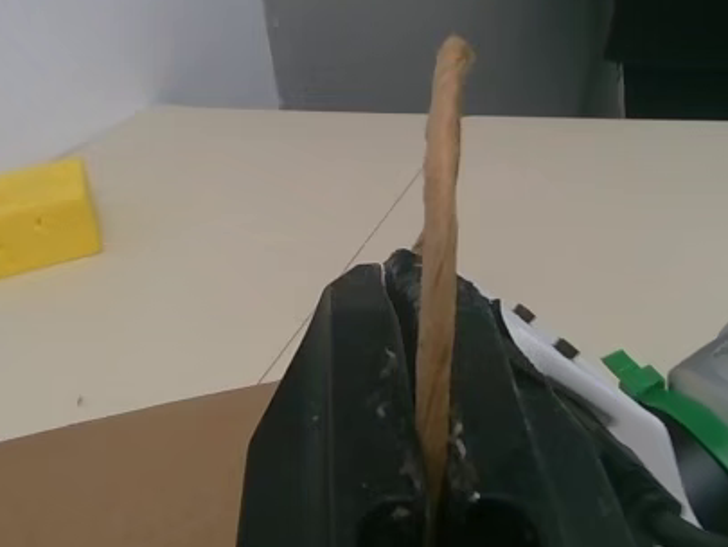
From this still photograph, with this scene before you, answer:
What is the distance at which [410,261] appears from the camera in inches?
3.23

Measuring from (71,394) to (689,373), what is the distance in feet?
1.053

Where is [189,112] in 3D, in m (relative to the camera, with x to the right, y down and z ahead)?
(-0.207, -0.191, 0.824)

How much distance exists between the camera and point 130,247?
1.784ft

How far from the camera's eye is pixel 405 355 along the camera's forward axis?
7.0 centimetres

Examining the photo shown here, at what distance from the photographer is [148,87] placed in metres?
0.850

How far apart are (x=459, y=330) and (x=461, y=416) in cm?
1.1

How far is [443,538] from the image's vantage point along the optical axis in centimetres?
6.0

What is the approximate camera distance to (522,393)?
6.6cm

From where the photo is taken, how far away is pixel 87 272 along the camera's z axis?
20.36 inches

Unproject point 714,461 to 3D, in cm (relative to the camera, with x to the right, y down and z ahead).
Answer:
(9.2, 4.9, 19.1)

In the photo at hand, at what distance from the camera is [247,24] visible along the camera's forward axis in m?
1.041

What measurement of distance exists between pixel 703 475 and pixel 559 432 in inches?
5.88

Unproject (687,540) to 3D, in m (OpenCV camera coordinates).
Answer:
(0.070, 0.058, 0.159)

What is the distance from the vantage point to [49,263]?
0.534 meters
